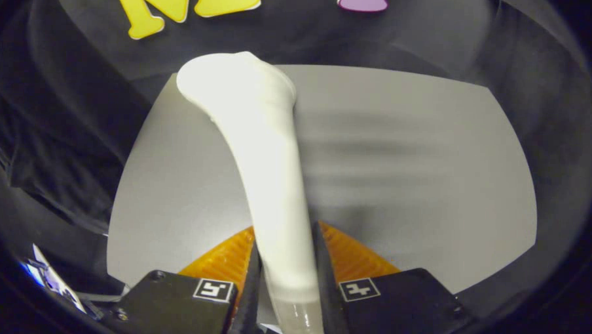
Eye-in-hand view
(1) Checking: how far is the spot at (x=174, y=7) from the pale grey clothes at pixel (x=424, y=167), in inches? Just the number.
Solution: 22.4
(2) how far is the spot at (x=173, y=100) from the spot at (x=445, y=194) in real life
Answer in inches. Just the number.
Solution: 14.1
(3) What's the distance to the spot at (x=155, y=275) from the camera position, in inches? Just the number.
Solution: 2.6
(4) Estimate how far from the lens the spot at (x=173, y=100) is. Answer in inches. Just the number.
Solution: 9.8
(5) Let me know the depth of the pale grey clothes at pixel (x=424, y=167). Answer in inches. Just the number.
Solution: 7.8
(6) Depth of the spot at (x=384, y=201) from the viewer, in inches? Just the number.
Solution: 7.2
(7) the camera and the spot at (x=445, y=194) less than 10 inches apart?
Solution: yes
